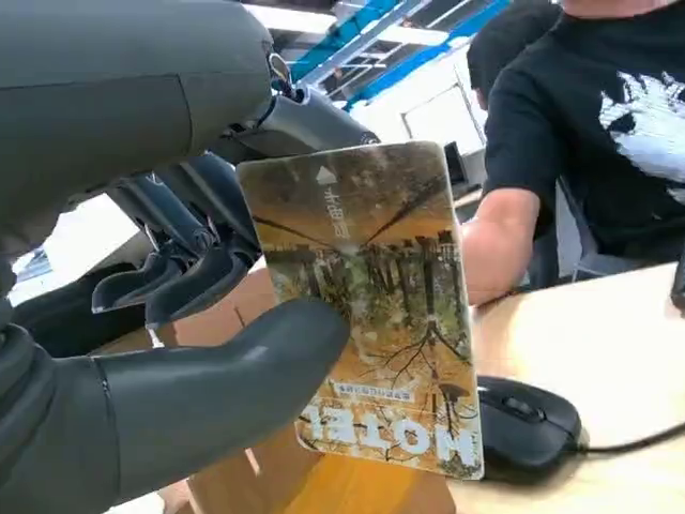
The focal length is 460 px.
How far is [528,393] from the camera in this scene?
22.1cm

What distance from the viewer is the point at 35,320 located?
660 millimetres

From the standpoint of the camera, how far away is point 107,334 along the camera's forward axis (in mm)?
717

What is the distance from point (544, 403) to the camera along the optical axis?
214 mm
